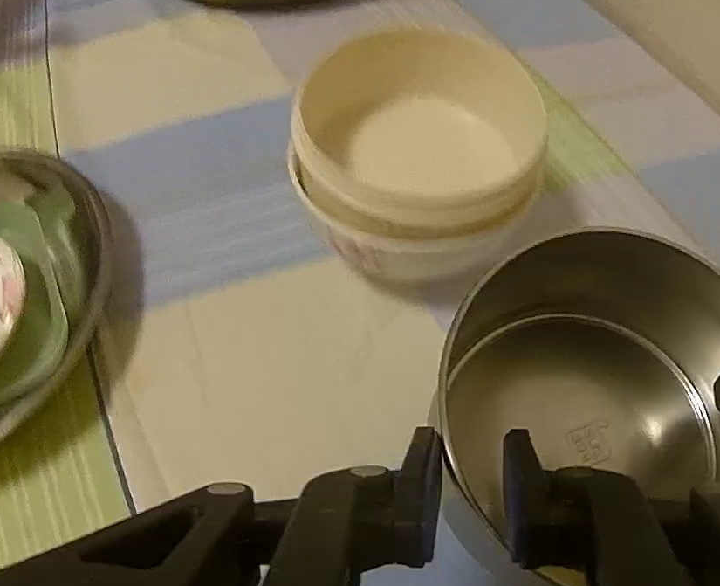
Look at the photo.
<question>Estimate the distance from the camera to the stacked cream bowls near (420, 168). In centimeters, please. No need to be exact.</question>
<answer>34cm.</answer>
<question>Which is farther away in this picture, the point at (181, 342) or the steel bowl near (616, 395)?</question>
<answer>The point at (181, 342).</answer>
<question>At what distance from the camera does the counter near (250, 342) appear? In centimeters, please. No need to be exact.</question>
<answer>32cm.</answer>
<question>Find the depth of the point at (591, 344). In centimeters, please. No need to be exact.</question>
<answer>20cm.</answer>
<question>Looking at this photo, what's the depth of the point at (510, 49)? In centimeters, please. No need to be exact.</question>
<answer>47cm.</answer>
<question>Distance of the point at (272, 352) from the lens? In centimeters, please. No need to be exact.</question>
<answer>32cm.</answer>
